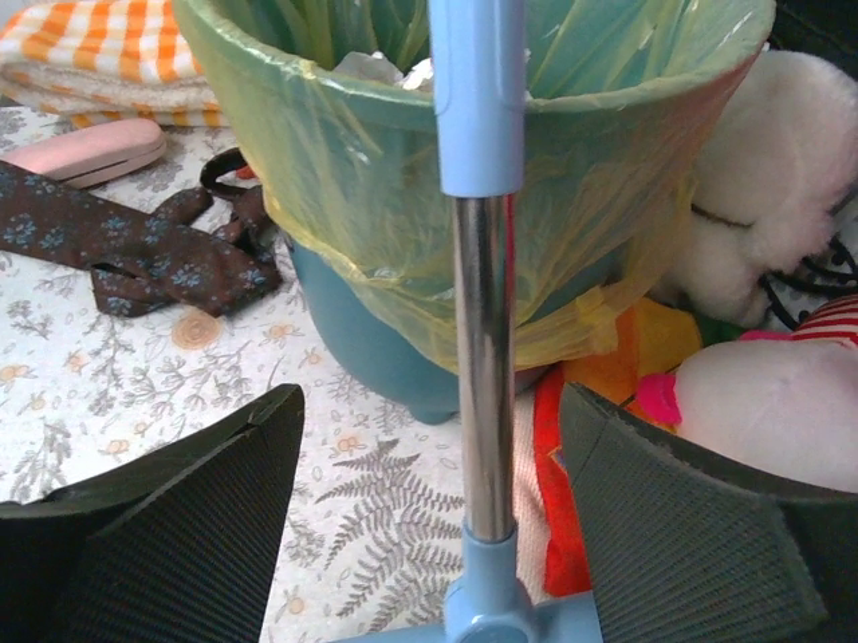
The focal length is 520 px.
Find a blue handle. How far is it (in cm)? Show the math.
Location: (477, 34)
Endpoints: (435, 99), (524, 99)
Size in the image = 524 − 435 = 89 px
Real size ≈ 2.3 cm
Distance from the camera = focal length × real size ÷ size in the image = 520 × 2.3 ÷ 89 = 13.4 cm
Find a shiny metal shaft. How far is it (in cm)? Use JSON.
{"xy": [484, 221], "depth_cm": 14.4}
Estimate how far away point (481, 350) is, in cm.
16.3
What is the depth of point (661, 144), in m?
0.184
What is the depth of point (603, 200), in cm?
19.7
